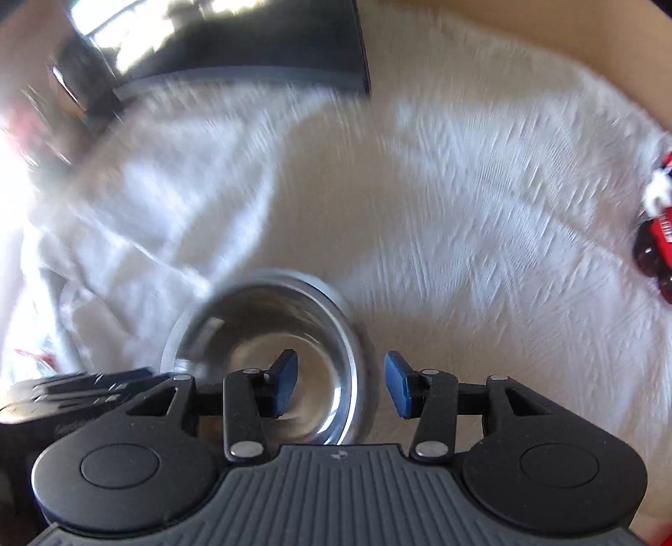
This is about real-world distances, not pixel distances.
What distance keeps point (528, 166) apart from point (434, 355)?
197 millimetres

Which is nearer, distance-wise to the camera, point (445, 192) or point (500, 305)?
point (500, 305)

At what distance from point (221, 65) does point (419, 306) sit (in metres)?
0.394

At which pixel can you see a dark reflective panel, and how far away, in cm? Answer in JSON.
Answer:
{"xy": [235, 46], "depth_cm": 28.5}

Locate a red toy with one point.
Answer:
(659, 235)

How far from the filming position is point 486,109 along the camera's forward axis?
0.254 meters

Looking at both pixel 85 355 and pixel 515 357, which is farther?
pixel 85 355

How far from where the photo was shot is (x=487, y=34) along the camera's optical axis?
23.1 centimetres

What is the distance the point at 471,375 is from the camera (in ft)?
0.764

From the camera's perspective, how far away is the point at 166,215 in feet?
1.244

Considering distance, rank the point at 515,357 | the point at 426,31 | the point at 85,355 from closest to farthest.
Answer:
the point at 515,357 → the point at 426,31 → the point at 85,355

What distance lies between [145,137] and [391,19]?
0.446 meters

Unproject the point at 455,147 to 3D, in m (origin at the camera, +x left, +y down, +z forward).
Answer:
(-0.112, -0.129, 0.271)

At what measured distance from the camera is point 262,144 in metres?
0.306

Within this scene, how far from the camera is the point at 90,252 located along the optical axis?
1.420ft

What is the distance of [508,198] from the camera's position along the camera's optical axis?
260mm

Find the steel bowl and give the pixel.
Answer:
(272, 352)

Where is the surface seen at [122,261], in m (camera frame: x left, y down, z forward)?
(0.309, -0.025, 0.365)

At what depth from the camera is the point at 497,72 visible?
0.791 ft

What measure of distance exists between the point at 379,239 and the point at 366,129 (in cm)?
11.5
